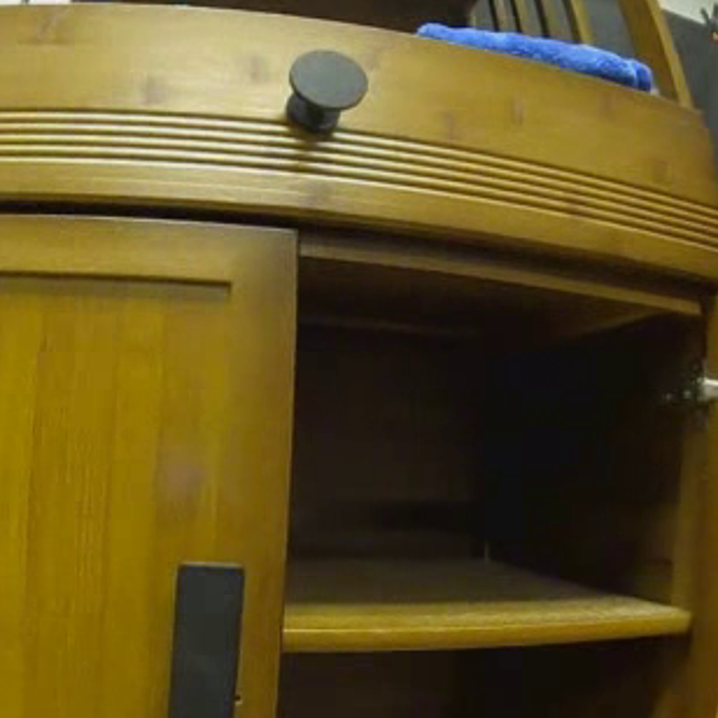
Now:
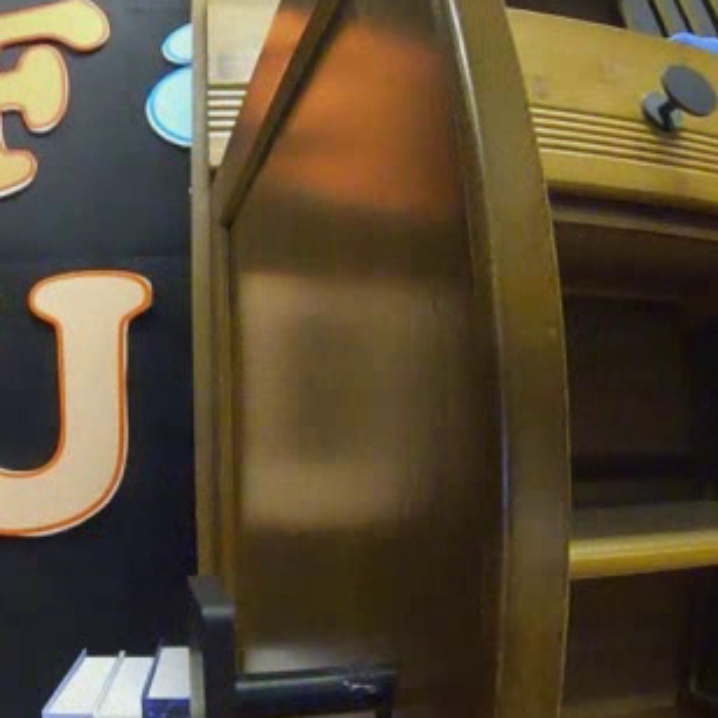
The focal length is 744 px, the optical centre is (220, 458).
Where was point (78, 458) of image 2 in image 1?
out of view
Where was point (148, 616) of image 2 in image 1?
out of view
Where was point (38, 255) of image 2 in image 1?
out of view
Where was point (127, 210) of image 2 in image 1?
out of view
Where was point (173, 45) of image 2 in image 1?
out of view
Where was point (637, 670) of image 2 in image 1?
out of view
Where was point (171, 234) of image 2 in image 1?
out of view
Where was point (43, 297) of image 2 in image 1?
out of view
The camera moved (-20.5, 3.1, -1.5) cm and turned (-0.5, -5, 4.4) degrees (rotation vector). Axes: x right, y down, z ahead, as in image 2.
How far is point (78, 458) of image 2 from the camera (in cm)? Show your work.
Match in image 1: out of view, so can't triangulate
Depth by eye ≈ 78.7 cm
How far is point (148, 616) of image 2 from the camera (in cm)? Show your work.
Match in image 1: out of view, so can't triangulate
Depth by eye ≈ 81.3 cm
